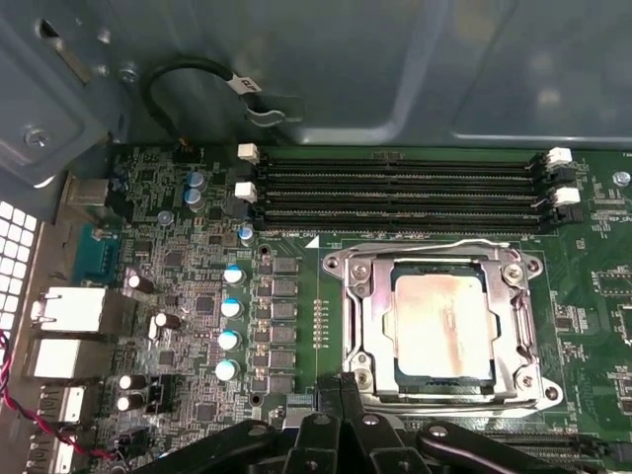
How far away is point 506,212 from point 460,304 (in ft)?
0.18

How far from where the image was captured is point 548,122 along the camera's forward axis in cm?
18.5

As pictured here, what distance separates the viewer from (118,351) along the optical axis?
172mm

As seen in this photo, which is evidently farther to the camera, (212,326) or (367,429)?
(212,326)

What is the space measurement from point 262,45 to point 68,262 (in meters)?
0.12

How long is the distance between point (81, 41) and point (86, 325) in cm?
10.1

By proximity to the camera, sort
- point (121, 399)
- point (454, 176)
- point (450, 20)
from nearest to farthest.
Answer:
point (450, 20) → point (121, 399) → point (454, 176)

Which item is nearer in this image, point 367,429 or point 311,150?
point 367,429

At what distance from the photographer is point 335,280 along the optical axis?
0.18 m

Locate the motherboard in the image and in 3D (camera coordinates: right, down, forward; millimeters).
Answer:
(297, 326), at (-7, 38, 175)

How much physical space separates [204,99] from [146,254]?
7.7 cm

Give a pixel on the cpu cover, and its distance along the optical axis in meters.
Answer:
(439, 326), 0.167 meters

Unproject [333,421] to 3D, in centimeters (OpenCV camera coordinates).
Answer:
(0.5, 5.1, 11.0)

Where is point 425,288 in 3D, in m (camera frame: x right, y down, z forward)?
(0.049, 0.021, 0.173)

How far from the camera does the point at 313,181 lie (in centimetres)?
19.3

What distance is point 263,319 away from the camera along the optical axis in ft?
0.58

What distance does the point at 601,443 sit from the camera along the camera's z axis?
14.9 cm

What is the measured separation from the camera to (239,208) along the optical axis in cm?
17.3

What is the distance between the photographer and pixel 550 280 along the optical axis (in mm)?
181
